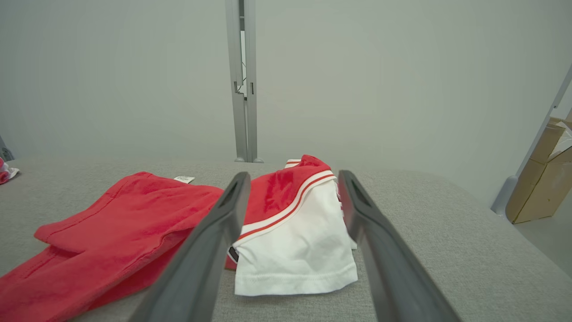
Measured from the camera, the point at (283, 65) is 67.1 cm away.
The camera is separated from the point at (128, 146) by 81.2 cm.
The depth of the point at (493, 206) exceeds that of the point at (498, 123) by 13.8 cm.
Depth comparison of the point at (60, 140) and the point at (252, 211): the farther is the point at (60, 140).
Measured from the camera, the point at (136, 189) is 34.6 cm away.
